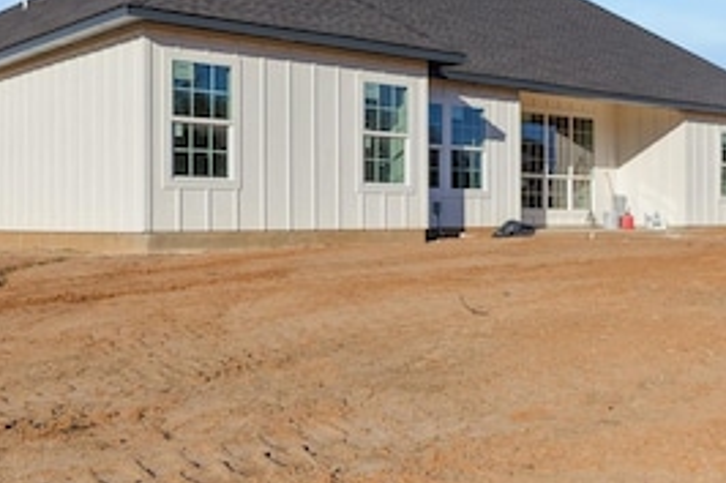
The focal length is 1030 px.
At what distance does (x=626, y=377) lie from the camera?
618 centimetres

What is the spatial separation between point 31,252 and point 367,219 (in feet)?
16.6

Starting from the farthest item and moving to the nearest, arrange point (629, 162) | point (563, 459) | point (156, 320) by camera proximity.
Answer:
point (629, 162) > point (156, 320) > point (563, 459)

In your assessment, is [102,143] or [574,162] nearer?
[102,143]

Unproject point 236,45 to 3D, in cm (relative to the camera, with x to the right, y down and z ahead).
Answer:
(-181, -283, 1491)

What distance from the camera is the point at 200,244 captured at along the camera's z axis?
14.6 meters

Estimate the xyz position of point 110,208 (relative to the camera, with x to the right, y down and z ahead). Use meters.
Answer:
(-3.55, -0.47, 14.82)

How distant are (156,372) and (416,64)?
10.9 m

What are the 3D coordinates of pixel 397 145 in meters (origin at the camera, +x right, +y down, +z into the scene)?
(0.57, -1.57, 16.80)

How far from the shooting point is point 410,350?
7.30m

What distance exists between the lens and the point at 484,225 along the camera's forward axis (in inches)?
740

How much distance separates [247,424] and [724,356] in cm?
313

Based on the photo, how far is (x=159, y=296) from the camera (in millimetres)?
9999

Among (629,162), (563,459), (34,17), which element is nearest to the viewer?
(563,459)

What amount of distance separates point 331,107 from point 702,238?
23.0 ft

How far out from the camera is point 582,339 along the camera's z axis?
7.26 m

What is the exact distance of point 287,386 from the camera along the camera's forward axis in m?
6.44

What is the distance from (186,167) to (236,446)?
9.69 meters

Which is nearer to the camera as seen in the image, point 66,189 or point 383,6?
point 66,189

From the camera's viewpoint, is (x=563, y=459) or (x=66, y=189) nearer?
(x=563, y=459)

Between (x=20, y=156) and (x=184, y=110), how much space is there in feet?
15.2

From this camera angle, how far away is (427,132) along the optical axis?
56.6 feet

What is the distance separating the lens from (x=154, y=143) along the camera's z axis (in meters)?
14.2
